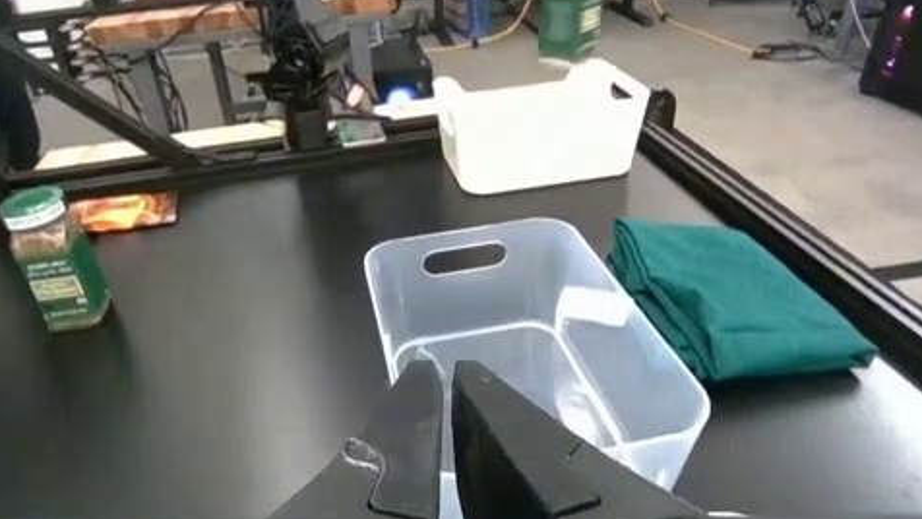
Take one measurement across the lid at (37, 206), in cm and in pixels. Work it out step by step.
Actual span ≈ 4.6 cm
Edges: (3, 218), (63, 198)
Apparent span = √((63 - 3)² + (218 - 198)²) = 63 px
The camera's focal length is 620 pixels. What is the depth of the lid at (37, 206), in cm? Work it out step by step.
Depth = focal length × actual span / apparent span = 620 × 4.6 / 63 = 45.3 cm
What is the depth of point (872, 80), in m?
3.106
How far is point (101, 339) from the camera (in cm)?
52.1
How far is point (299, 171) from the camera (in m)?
0.765
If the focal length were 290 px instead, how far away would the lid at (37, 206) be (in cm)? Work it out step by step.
Depth = focal length × actual span / apparent span = 290 × 4.6 / 63 = 21.2 cm
